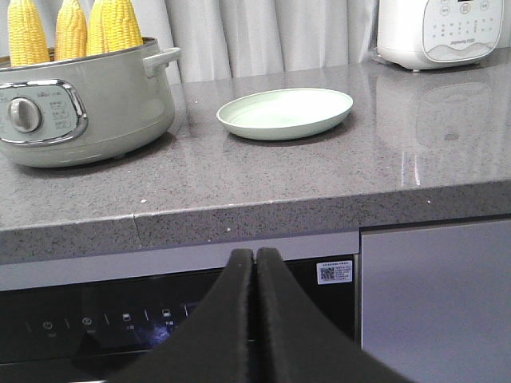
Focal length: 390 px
Input: What is the lateral distance, with direction, from the gripper tips to the pot (cm)?
Output: Approximately 18.7cm to the left.
Input: Is the pot beyond where the jaws end up after a 30cm advance along their pointing direction?
Output: Yes.
